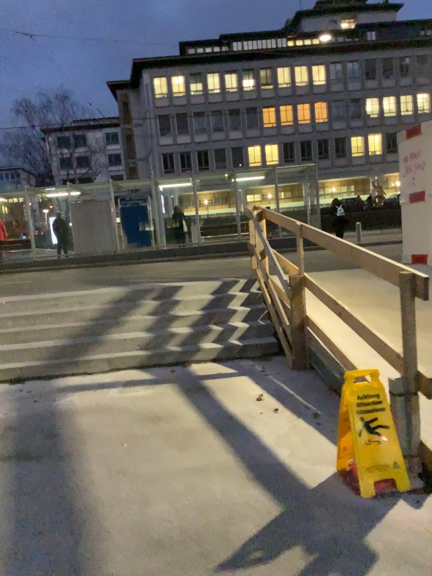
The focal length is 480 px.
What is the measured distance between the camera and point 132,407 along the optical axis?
4.27 meters

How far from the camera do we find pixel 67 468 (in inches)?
124

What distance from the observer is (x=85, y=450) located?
3406 mm

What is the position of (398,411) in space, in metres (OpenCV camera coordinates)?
(1.02, 0.73, 2.66)

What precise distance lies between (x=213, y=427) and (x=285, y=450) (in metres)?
0.69

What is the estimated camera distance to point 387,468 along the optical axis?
2.52 m

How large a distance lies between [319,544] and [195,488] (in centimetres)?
84

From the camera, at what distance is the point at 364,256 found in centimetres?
316

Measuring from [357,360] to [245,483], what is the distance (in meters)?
1.77

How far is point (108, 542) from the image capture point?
2.29 meters

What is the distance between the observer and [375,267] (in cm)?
294

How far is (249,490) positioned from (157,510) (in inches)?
20.3

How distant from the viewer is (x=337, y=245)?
352 cm

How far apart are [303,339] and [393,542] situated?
2834 millimetres

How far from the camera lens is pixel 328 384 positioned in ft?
14.1

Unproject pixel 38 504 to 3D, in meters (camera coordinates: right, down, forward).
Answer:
(-1.00, 1.26, 2.70)

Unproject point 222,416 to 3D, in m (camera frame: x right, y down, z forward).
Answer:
(0.06, 1.09, 3.87)
